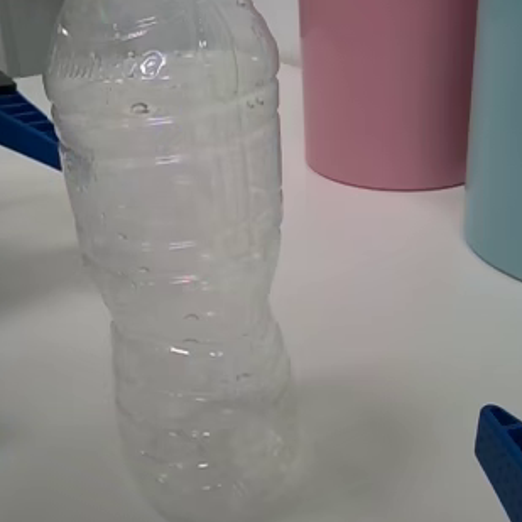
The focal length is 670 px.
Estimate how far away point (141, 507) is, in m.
0.24
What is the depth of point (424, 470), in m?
0.24
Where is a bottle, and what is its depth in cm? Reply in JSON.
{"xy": [164, 95], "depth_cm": 15.7}
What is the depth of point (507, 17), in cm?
31.7
